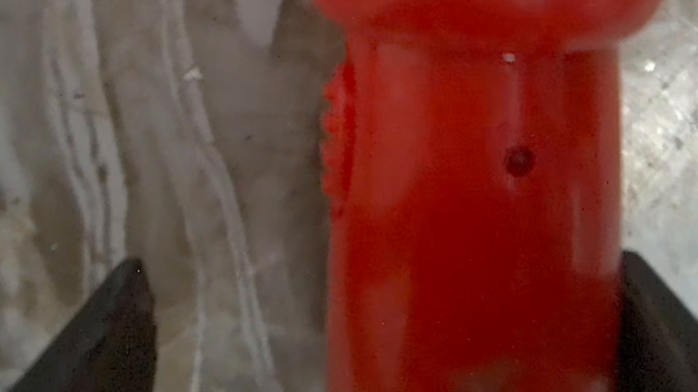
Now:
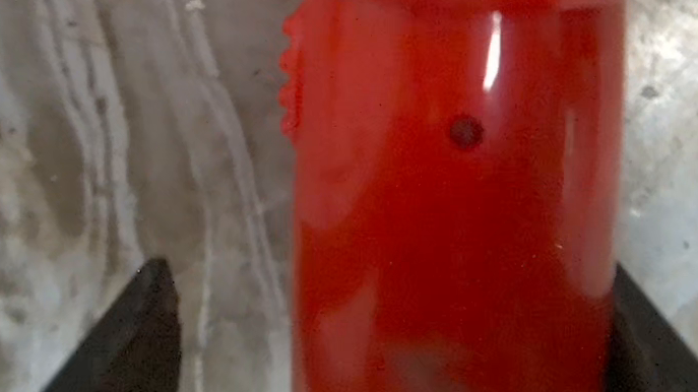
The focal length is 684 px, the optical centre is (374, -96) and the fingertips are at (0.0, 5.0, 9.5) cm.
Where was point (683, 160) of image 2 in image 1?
[638, 210]
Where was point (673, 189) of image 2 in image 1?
[632, 237]
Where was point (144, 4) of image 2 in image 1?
[146, 75]
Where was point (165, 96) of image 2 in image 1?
[163, 163]
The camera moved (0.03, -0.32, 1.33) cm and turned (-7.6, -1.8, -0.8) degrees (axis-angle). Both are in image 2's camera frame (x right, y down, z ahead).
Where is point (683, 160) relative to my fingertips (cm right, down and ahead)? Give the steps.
Same point in image 1: (638, 210)
Lens distortion: small, but non-square pixels can throw off triangulation
Depth ≈ 9.7 cm
Right of the camera ≈ 4.4 cm
Down from the camera ≈ 3.4 cm
Offset = (right, down, depth) − fingertips = (4.4, 3.4, 9.7) − (0.0, 5.0, 9.5) = (4.4, -1.6, 0.2) cm
If I closed now, would that point be between the fingertips? maybe
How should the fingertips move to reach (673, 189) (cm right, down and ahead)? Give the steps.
Same point in image 1: (632, 237)
Lens distortion: small, but non-square pixels can throw off triangulation
Depth ≈ 9.8 cm
Right of the camera ≈ 4.3 cm
Down from the camera ≈ 3.8 cm
Offset = (right, down, depth) − fingertips = (4.3, 3.8, 9.8) − (0.0, 5.0, 9.5) = (4.3, -1.2, 0.3) cm
If I closed now, would that point be between the fingertips? maybe
